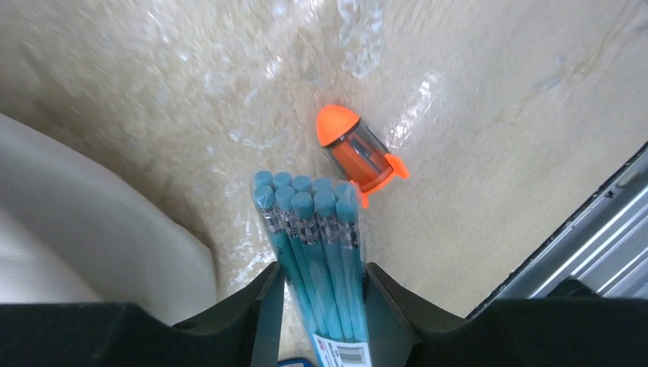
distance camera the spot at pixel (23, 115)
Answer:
0.162 m.
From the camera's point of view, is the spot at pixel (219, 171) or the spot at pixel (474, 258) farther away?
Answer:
The spot at pixel (474, 258).
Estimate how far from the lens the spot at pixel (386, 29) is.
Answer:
0.163 m.
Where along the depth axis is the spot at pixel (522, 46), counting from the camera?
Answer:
0.171 m.
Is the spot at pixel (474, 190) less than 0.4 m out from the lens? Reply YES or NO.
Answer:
YES.
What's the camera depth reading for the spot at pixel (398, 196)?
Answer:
0.198 m.
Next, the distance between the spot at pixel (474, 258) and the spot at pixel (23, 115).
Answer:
0.268 m.
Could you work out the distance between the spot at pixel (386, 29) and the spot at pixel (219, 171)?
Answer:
0.114 m.
